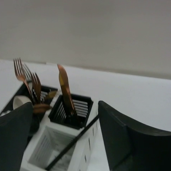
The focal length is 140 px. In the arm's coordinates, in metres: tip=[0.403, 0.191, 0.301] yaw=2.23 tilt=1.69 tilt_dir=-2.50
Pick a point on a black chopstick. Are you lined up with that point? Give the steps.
Black chopstick: at (73, 140)
Where the gripper would land if lowered straight down: (77, 155)
Error right in the picture ≈ -0.007 m
Error up in the picture ≈ 0.030 m
Picture right, in the arm's axes = (cos(yaw), sin(yaw)) = (cos(2.23), sin(2.23)) = (-0.612, 0.790)
Picture up, in the arm's axes = (-sin(yaw), cos(yaw)) = (-0.790, -0.612)
Move = error right × picture right + error up × picture up = -0.007 × (-0.612, 0.790) + 0.030 × (-0.790, -0.612) = (-0.019, -0.024) m
New position = tip + move = (0.403, 0.191) + (-0.019, -0.024) = (0.384, 0.167) m
Distance to move = √((-0.019)² + (-0.024)²) = 0.031 m
Lined up (within 0.02 m)? 0.031 ≥ 0.02, so no
